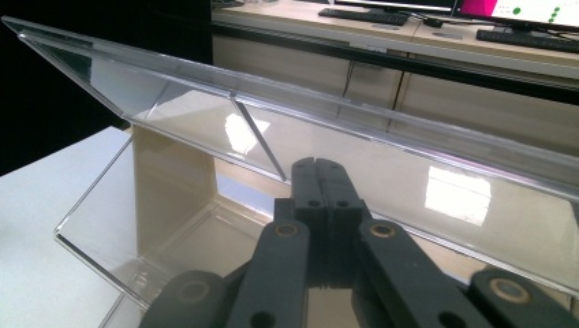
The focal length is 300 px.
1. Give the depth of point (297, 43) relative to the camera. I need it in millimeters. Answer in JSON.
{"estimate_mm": 1125}
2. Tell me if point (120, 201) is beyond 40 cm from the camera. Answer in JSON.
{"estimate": false}
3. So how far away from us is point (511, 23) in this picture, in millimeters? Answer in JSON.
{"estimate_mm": 1424}
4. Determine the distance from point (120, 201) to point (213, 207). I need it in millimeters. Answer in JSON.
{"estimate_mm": 97}
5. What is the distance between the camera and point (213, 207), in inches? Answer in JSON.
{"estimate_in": 11.8}
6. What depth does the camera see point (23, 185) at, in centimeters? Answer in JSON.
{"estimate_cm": 51.0}
